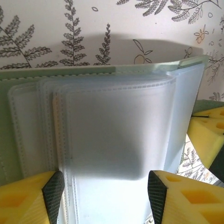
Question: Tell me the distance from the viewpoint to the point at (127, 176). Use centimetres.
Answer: 11.2 centimetres

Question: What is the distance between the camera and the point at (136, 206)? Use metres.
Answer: 0.132 metres

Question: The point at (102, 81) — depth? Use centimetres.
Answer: 8.5 centimetres

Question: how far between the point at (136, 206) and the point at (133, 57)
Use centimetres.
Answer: 10.3 centimetres

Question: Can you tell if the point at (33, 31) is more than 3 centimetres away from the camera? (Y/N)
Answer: Y

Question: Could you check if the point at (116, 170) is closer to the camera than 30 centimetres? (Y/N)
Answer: Y

